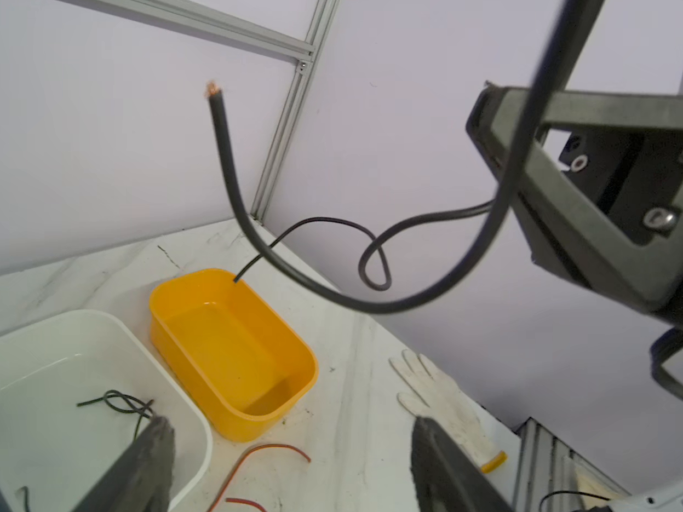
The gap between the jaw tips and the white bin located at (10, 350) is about 44 cm.
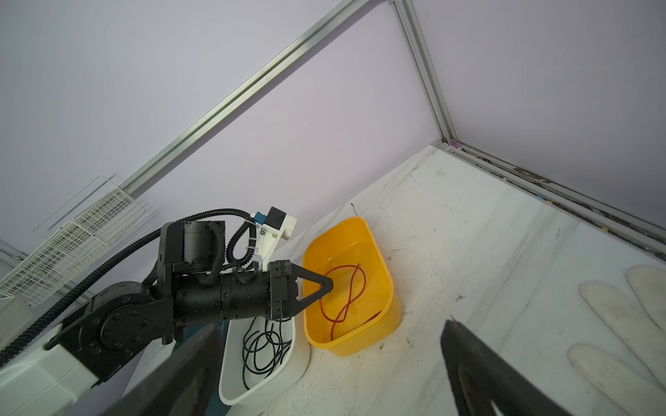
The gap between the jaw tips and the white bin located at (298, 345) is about 34 cm.
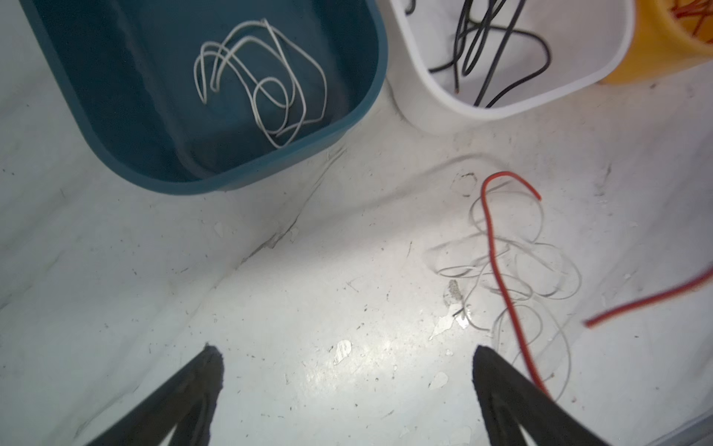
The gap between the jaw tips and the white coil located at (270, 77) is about 19 cm.
